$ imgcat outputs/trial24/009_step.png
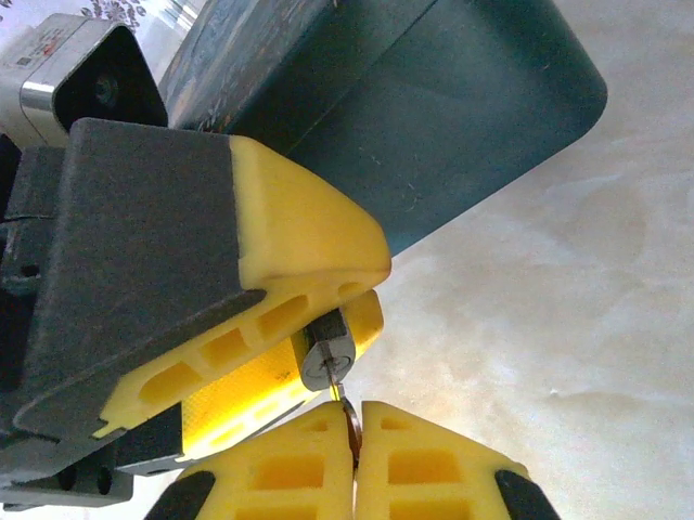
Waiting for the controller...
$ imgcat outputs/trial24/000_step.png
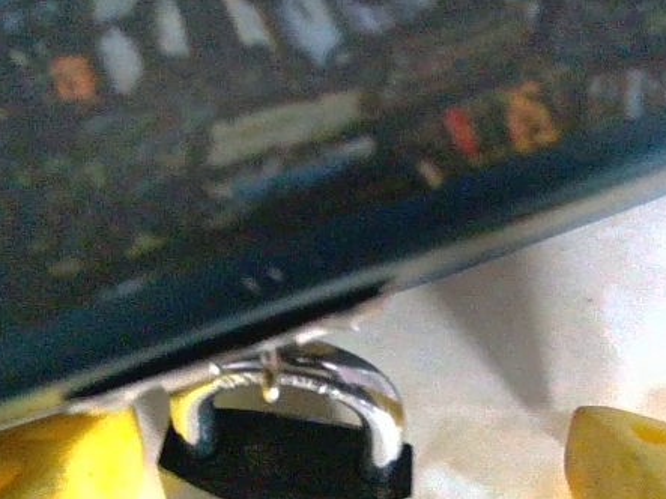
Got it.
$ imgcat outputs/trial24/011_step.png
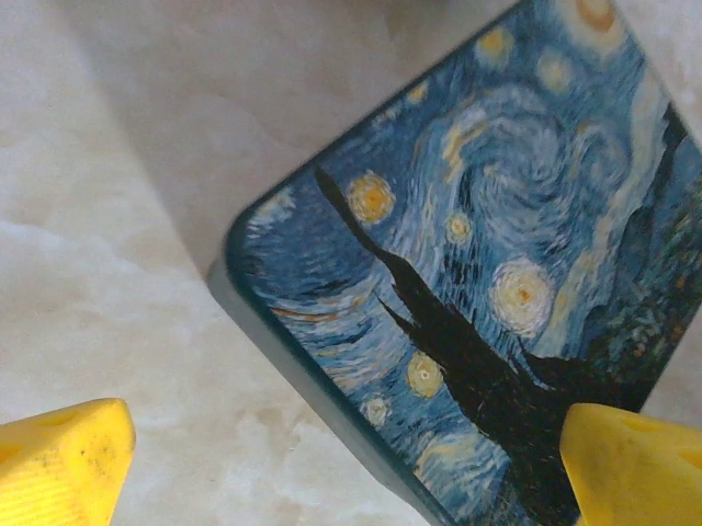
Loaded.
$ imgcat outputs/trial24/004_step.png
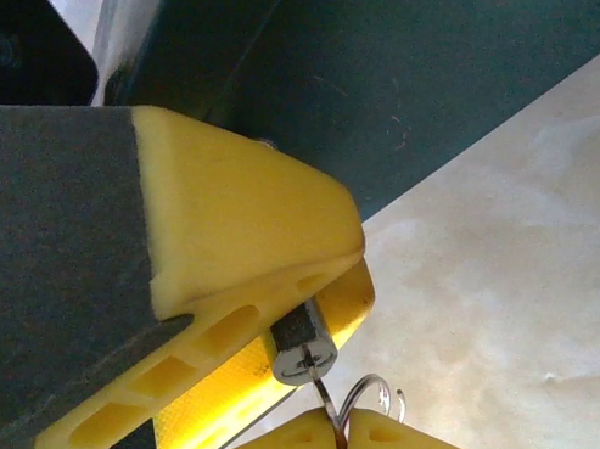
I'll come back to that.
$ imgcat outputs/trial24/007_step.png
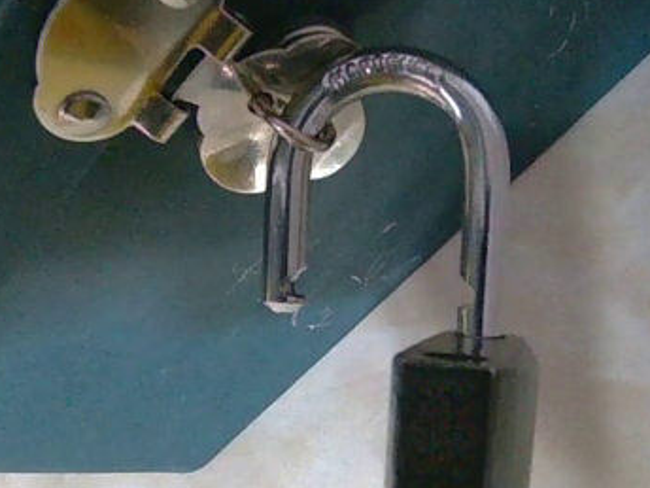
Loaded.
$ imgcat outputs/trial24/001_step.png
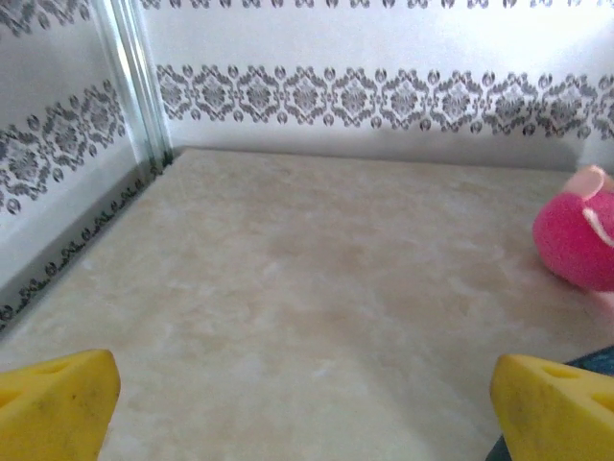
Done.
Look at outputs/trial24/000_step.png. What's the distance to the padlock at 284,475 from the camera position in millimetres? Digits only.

79

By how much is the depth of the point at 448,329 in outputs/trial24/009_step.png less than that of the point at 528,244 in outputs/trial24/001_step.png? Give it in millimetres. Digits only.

200

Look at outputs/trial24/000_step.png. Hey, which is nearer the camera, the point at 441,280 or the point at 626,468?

point at 626,468

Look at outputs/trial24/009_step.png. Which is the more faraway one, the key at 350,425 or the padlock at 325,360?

padlock

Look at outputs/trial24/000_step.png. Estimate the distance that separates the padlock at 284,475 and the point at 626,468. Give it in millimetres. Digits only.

44

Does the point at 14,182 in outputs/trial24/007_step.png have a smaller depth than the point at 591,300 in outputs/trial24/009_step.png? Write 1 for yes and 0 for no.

1

